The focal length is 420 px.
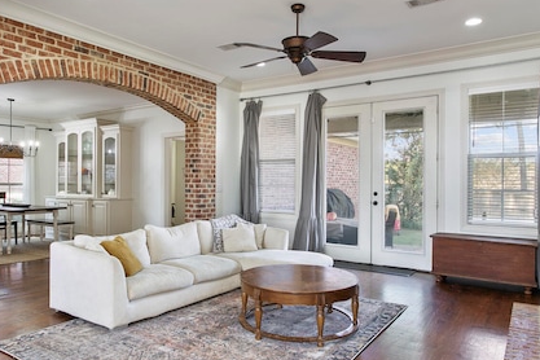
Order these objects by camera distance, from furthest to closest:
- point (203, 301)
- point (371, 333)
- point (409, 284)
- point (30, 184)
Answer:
point (30, 184)
point (409, 284)
point (203, 301)
point (371, 333)

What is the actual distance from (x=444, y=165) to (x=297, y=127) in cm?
223

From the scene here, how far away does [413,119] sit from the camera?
18.6 ft

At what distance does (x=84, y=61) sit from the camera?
14.8 feet

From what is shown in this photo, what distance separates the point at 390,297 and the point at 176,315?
2203mm

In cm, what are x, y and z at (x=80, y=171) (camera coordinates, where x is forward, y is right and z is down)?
(873, -405, -18)

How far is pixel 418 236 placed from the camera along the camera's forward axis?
5.63m

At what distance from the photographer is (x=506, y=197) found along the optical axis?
510 cm

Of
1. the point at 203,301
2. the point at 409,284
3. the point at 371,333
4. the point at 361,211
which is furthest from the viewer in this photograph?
the point at 361,211

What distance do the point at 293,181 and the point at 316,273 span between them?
3.06 meters

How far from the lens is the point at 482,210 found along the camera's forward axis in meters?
5.23

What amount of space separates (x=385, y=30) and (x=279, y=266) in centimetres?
281

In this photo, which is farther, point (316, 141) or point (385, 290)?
point (316, 141)

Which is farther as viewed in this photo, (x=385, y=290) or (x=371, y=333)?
(x=385, y=290)

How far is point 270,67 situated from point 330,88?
3.16 feet

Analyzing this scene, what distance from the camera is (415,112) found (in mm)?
5653

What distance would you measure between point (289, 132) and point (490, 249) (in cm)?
324

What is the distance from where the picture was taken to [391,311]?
3898 mm

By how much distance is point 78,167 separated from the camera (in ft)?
28.8

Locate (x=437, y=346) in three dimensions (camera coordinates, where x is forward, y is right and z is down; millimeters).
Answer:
(3148, 1232, 1230)

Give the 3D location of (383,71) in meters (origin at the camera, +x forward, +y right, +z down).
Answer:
(5.81, 1.57, -1.50)

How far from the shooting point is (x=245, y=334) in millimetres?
3247

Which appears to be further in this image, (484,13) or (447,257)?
(447,257)
